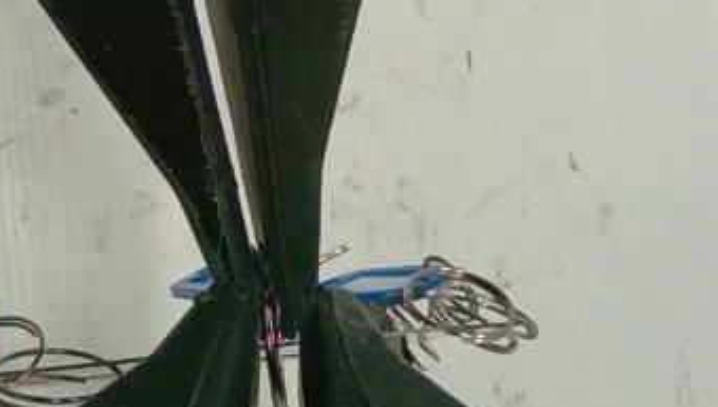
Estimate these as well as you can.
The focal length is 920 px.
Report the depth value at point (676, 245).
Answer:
595 millimetres
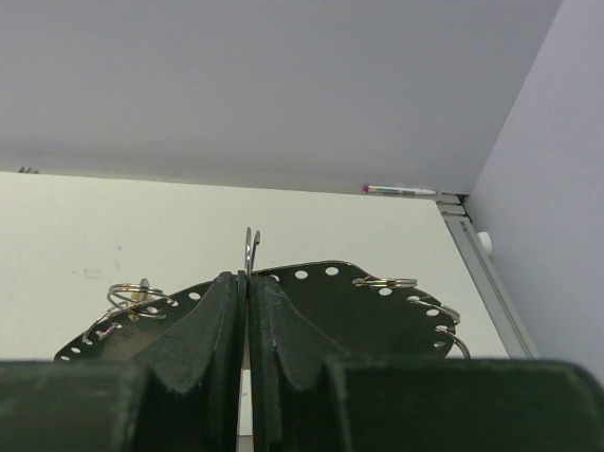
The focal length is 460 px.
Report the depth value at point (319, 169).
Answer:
788 millimetres
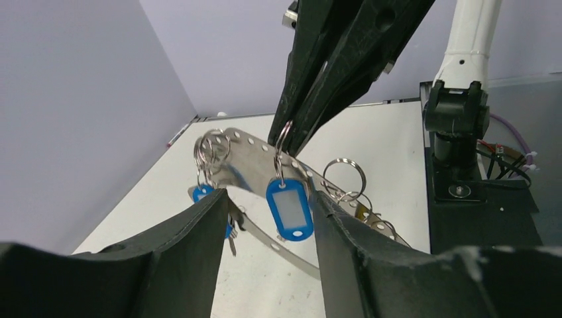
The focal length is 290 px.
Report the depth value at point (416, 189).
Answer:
488 millimetres
